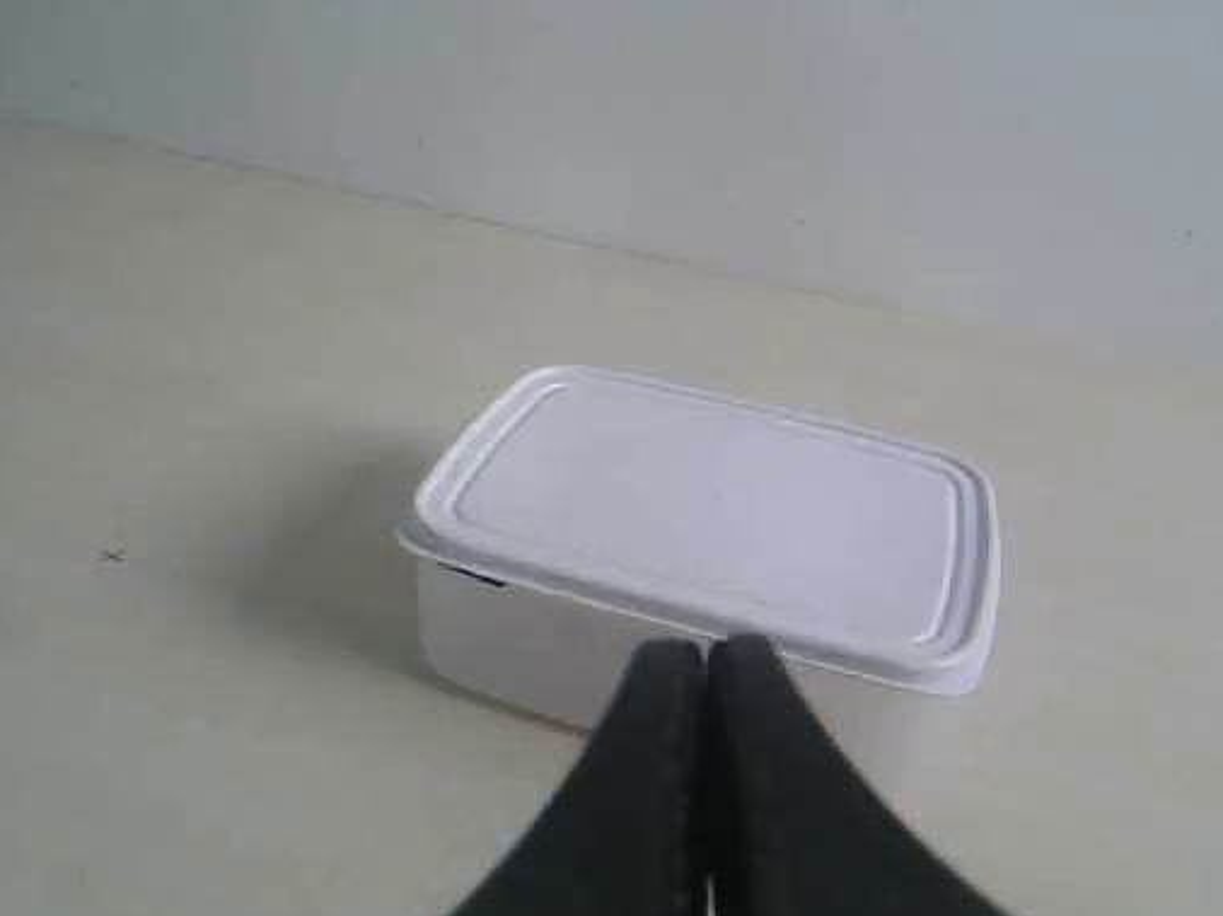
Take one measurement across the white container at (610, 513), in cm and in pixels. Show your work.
True size: about 17.9 cm
Edge pixels: (411, 507), (992, 636)
Apparent size = sqrt((992 - 411)^2 + (636 - 507)^2) = 595 px
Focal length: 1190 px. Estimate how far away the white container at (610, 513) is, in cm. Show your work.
Depth = focal length * true size / apparent size = 1190 * 17.9 / 595 = 35.8 cm
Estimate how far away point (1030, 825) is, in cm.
37.6
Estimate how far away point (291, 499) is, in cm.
47.6
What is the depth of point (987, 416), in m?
0.61
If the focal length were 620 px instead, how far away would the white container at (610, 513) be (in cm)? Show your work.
Depth = focal length * true size / apparent size = 620 * 17.9 / 595 = 18.7 cm
